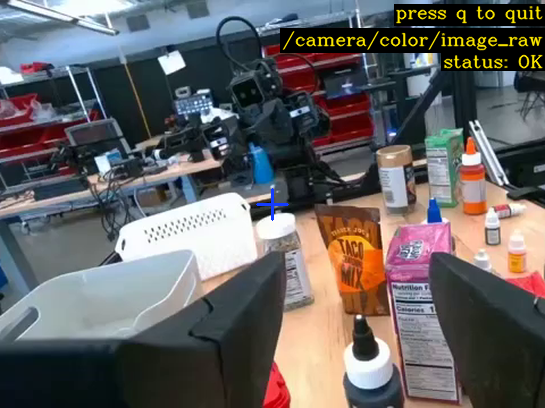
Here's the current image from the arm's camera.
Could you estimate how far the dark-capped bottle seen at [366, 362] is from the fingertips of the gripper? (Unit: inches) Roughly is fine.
about 5 inches
